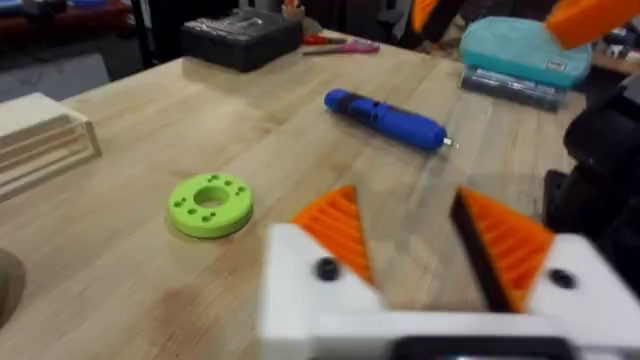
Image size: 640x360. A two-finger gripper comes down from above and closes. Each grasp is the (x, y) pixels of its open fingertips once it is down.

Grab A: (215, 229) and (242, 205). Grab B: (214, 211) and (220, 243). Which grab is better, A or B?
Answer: B

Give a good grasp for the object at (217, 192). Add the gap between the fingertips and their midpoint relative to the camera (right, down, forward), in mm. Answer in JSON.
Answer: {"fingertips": [[200, 243], [254, 195]], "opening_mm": 90, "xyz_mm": [-95, 37, 396]}

